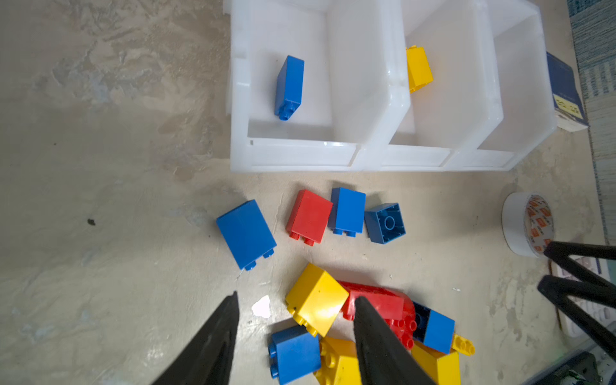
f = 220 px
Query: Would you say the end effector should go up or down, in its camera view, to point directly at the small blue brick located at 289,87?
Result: Up
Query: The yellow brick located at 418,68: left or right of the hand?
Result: Right
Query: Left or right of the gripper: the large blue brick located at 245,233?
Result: Left
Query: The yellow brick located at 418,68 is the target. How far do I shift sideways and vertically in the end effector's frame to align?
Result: 13.8 cm right, then 9.0 cm up
